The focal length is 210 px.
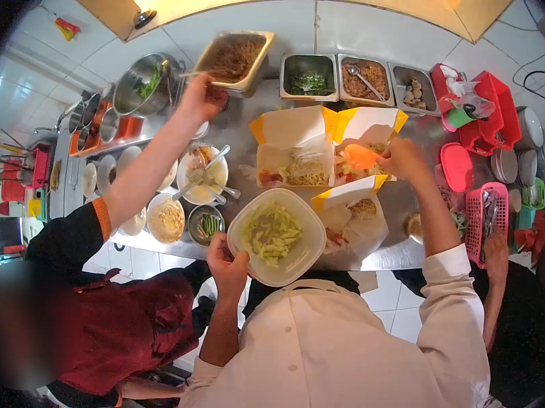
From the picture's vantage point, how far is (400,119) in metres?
0.40

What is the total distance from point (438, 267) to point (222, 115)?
0.71 metres

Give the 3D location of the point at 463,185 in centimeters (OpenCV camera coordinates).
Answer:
(62.4, -6.3, 47.6)

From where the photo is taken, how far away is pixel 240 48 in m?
0.41

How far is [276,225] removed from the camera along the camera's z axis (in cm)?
54.7

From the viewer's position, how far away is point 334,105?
554 millimetres

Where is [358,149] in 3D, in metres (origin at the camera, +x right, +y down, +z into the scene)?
(0.216, -0.139, 0.489)

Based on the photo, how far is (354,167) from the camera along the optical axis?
0.51 m

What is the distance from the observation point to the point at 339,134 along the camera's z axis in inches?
18.50

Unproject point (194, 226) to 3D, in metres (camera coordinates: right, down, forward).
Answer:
(-0.236, 0.067, 0.600)

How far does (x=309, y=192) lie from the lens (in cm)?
60.9

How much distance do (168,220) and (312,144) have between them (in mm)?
507

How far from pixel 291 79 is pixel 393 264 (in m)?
0.66

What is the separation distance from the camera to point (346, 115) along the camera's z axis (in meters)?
0.41

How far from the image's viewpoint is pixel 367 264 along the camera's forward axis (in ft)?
1.80
